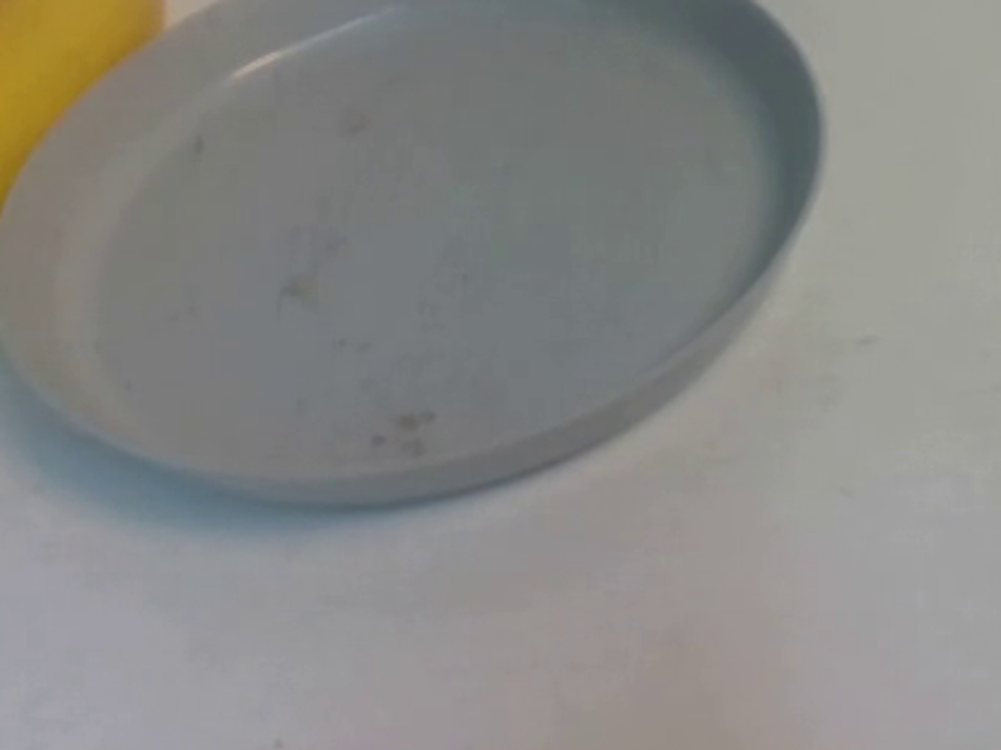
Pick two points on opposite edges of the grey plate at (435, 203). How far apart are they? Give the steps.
Actual size ≈ 18.6 cm
Edges: (2, 341), (817, 102)
Size in the image = √((817 − 2)² + (341 − 102)²) = 849 px
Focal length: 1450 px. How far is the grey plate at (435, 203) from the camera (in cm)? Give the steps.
Distance from the camera = focal length × actual size / size in the image = 1450 × 18.6 / 849 = 31.8 cm
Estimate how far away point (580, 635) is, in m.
0.257
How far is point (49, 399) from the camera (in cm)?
29.5
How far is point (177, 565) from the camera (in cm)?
27.4
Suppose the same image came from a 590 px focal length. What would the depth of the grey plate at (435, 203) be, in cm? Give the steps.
Distance from the camera = focal length × actual size / size in the image = 590 × 18.6 / 849 = 12.9 cm
